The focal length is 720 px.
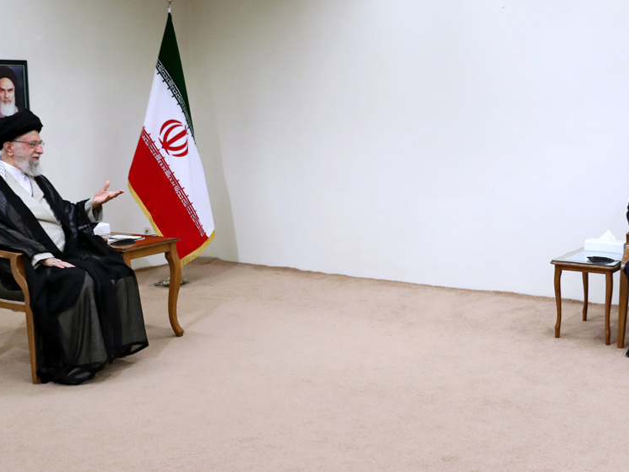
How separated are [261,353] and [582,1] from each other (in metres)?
3.06

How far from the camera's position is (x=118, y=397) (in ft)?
11.1

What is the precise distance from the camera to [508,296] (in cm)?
513

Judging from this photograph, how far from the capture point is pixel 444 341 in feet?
13.5

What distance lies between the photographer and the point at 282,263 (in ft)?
21.1

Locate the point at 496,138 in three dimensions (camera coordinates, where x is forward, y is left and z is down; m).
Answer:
(5.11, -1.31, -0.70)

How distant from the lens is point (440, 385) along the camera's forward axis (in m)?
3.39

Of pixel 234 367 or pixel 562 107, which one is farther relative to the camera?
pixel 562 107

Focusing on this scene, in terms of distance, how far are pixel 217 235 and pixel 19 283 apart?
3296 mm

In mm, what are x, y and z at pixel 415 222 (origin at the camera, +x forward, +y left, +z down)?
(5613, -789, -102)

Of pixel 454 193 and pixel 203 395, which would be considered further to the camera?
pixel 454 193

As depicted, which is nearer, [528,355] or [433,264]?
[528,355]

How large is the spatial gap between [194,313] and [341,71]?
90.7 inches

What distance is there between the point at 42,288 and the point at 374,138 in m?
2.98

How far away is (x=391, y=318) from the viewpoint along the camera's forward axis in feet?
15.3

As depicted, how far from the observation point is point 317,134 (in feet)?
19.8

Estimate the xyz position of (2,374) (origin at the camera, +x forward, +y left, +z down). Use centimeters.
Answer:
(381, 161, 71)

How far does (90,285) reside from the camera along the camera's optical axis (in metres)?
3.63

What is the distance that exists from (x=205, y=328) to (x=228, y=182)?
2.35 meters

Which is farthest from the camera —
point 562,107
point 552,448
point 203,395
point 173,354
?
point 562,107

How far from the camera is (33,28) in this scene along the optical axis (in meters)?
5.54

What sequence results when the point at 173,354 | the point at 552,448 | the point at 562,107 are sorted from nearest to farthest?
the point at 552,448
the point at 173,354
the point at 562,107

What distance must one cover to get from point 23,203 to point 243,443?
5.98 feet
